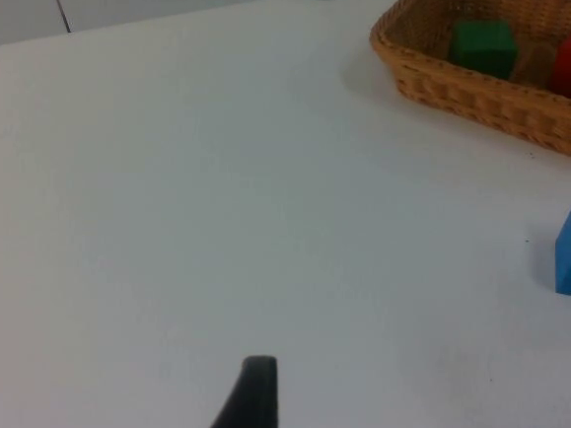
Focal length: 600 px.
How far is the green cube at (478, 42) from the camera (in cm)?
53.7
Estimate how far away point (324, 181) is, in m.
0.542
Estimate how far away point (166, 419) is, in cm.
41.1
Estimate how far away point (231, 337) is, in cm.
44.7
